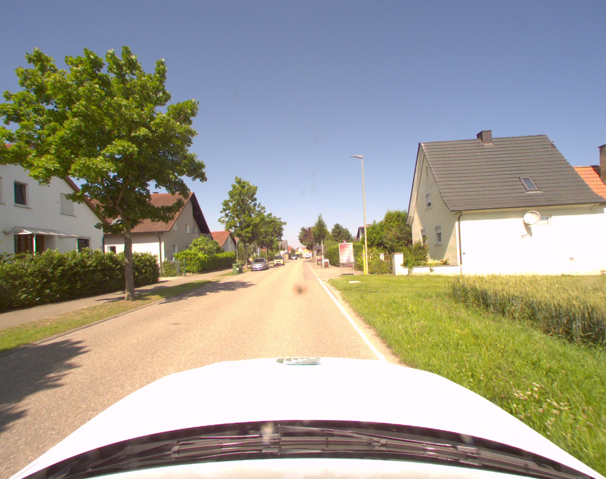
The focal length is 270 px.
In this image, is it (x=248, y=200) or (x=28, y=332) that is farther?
(x=248, y=200)

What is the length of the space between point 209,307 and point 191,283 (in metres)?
9.97

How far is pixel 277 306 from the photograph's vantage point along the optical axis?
8055mm

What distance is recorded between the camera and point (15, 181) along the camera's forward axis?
1443 centimetres

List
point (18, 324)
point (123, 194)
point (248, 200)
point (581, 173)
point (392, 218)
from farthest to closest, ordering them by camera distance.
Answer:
point (248, 200) → point (392, 218) → point (581, 173) → point (123, 194) → point (18, 324)

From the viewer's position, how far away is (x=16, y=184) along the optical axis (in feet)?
47.9

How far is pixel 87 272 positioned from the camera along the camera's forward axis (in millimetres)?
12838

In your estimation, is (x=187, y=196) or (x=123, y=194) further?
(x=187, y=196)

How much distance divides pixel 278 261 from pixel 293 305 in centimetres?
3530

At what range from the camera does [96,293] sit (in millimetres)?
13348

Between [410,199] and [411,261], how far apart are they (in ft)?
26.0

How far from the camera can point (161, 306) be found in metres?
9.51

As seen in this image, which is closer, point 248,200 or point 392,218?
point 392,218

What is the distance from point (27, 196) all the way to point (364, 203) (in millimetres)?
20150

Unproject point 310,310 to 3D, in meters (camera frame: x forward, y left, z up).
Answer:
(7.42, -0.18, -1.94)

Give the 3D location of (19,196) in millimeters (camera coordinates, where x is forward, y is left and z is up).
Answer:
(16019, 17035, 2531)

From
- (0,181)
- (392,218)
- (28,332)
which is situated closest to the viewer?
(28,332)

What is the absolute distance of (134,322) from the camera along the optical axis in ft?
22.5

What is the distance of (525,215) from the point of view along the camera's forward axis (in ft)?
58.8

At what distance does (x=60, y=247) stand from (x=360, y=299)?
1917 centimetres

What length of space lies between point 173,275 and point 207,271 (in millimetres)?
6118

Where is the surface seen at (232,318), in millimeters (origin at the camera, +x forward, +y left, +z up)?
(6622, 1754, -1937)

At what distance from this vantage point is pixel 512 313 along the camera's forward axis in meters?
5.93
